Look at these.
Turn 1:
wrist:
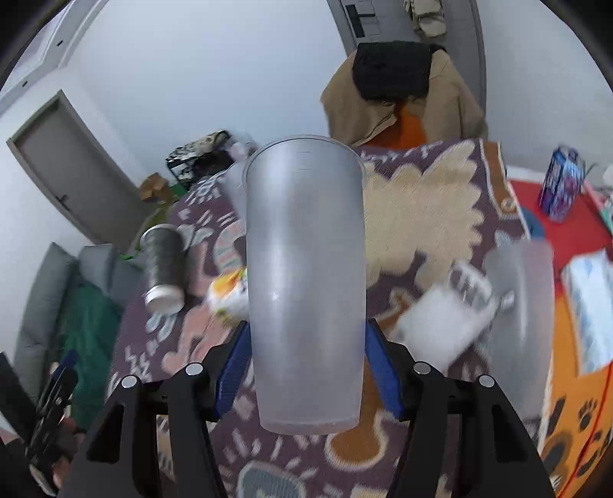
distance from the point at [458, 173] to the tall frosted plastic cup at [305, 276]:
0.32 m.
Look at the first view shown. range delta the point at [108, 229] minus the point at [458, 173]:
1.57 m.
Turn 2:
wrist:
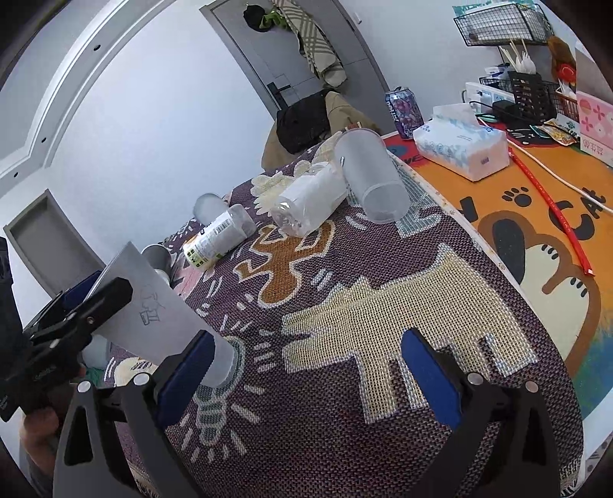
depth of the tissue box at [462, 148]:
0.22 m.
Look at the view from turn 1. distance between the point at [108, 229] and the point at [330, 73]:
2.54 m.
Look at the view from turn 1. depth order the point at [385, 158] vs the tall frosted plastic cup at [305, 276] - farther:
The point at [385, 158].
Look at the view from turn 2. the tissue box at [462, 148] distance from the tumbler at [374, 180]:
0.13 m.
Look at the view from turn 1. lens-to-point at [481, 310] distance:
0.15 m.
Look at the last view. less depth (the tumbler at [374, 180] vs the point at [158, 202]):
The tumbler at [374, 180].
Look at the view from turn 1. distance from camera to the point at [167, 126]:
1.54 m.
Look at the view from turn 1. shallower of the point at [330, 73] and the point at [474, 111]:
The point at [474, 111].
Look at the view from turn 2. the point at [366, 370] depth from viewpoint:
0.15 m.
